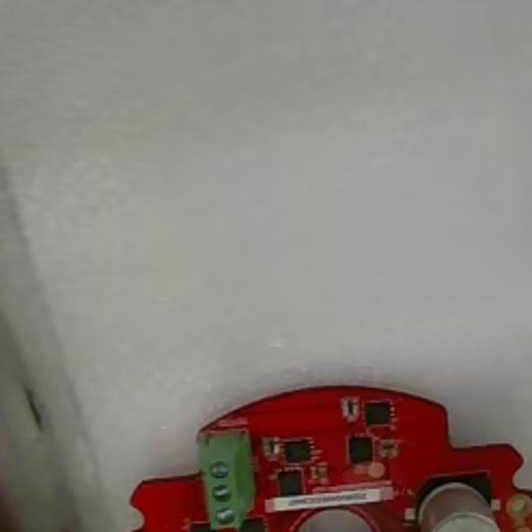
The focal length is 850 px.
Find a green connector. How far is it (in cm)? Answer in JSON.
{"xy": [227, 466], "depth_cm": 17.7}
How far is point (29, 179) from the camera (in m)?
0.162
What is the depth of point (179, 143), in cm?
16.3
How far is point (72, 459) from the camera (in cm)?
18.2
